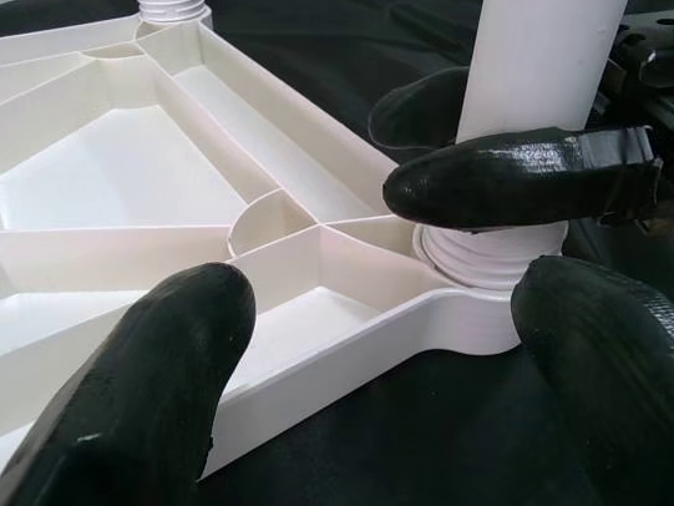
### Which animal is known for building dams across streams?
The beaver

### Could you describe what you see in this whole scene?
A white plastic frame with raised ribs and open compartments lies on a dark surface, with threaded round fittings at two of its corners. Black gripper fingers reach in from the edges, and a white cylindrical tube stands at the nearer corner fitting.

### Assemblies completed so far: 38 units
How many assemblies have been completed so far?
38 units

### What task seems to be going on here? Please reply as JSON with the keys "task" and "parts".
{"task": "attaching or removing a tube at a corner fitting", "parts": ["white ribbed plastic frame", "white cylindrical tube"]}

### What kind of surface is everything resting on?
It is resting on a dark, black-looking surface that appears to be covered in fabric.

### Is the threaded collar at [487, 253] nearer than 9.5 cm to the camera or not? (yes/no)
No.

### Are the camera and the spot at [131, 421] separated by more than 10 cm? (yes/no)
No.

